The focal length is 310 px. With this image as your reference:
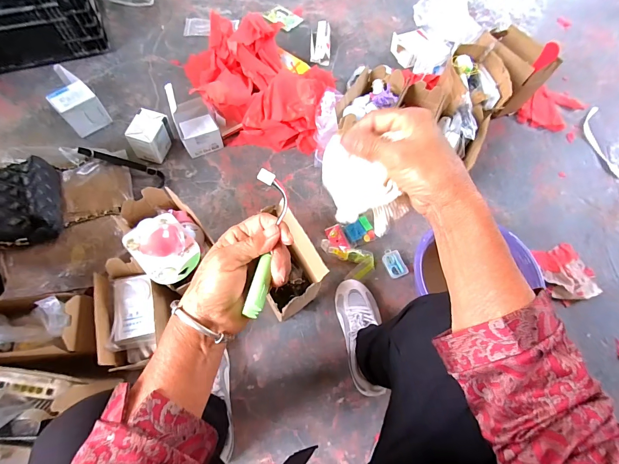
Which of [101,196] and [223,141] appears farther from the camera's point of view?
[223,141]

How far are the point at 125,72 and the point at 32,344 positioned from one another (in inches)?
35.46

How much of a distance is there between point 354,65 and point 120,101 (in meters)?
0.80

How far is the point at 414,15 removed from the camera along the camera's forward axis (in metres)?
1.18

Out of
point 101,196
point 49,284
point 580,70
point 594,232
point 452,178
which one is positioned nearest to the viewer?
point 452,178

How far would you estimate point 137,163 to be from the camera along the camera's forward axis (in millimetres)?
879

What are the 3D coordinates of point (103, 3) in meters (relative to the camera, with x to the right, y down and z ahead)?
(-0.795, -0.883, 1.214)

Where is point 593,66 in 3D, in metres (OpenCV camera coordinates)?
(1.040, -0.606, 1.153)

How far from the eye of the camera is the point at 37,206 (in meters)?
0.65

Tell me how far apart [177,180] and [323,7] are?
917 mm

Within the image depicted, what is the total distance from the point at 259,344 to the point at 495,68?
97.2cm

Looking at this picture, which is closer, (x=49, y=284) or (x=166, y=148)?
(x=49, y=284)

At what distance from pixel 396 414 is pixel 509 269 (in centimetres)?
22.1

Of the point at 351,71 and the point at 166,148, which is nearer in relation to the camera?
the point at 166,148

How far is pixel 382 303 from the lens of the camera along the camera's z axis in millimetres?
785

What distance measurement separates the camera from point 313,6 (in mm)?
1232

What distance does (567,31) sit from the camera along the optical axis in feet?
4.07

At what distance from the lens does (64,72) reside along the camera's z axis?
0.95 meters

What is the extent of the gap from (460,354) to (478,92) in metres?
0.81

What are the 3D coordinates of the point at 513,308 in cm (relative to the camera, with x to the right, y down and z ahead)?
(16.4, 6.1, 25.3)

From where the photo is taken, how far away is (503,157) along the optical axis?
3.228 feet

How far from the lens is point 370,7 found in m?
1.25

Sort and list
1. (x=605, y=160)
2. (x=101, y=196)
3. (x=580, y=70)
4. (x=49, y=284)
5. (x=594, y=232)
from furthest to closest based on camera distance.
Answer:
1. (x=580, y=70)
2. (x=605, y=160)
3. (x=594, y=232)
4. (x=101, y=196)
5. (x=49, y=284)
